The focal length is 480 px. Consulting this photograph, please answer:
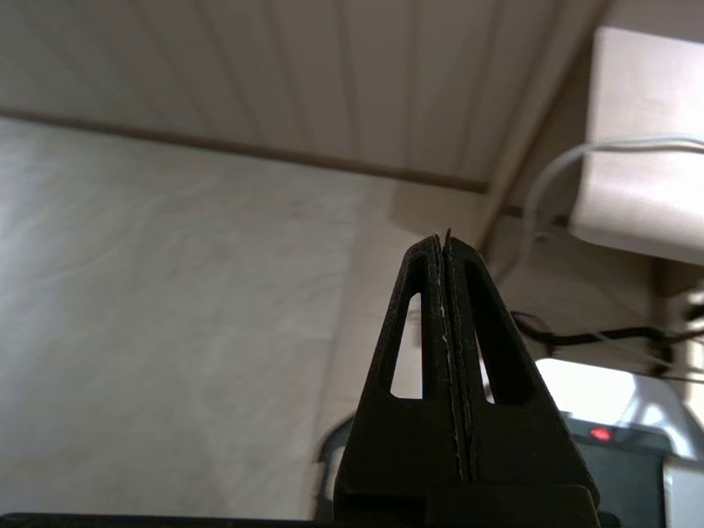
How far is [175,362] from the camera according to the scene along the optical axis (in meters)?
1.093

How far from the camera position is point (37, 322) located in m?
1.150

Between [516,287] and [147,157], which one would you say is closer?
[516,287]

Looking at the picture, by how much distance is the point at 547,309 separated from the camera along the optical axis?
1060 millimetres

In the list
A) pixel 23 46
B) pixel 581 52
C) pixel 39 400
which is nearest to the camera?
pixel 581 52

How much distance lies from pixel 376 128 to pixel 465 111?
19.9 cm

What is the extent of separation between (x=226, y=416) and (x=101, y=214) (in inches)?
22.58

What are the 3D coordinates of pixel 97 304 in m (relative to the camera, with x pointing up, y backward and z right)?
(-0.092, -1.147, -0.575)

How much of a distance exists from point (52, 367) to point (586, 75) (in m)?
1.186

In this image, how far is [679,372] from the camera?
1.006 meters

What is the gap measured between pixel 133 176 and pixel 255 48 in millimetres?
545

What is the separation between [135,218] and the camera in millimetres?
1194

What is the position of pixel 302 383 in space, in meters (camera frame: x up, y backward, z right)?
(-0.260, -1.060, -0.107)

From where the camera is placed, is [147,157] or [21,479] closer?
[21,479]

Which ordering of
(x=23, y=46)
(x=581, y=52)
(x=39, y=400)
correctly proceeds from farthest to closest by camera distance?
(x=39, y=400)
(x=23, y=46)
(x=581, y=52)

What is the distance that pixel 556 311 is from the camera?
105.6cm

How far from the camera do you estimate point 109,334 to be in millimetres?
1126

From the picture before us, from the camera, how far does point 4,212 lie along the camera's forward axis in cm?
123.7

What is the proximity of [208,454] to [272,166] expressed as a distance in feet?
2.192

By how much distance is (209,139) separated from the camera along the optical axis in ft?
3.871

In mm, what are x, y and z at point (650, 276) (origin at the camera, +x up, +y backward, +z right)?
(-29, -1055, 696)

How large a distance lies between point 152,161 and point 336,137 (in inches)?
18.99

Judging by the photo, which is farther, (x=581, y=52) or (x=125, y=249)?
(x=125, y=249)
